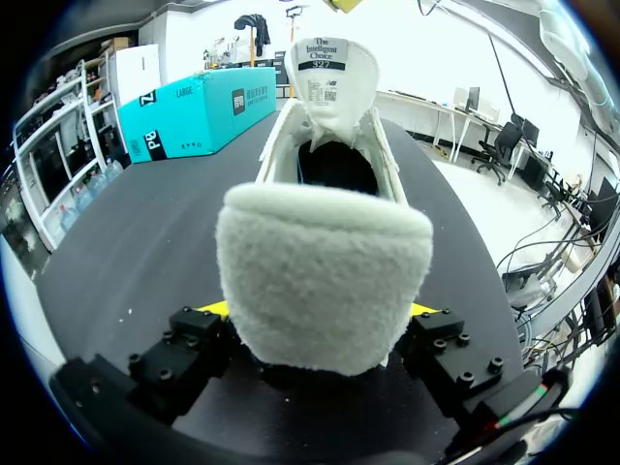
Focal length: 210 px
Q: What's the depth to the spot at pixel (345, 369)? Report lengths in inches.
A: 2.4 in
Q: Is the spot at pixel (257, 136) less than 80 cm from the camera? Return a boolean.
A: true
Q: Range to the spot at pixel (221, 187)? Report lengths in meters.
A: 0.241 m
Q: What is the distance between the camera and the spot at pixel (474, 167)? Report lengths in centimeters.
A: 226.6 cm
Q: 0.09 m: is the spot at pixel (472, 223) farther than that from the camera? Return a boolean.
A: true
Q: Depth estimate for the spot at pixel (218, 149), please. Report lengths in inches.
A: 13.2 in
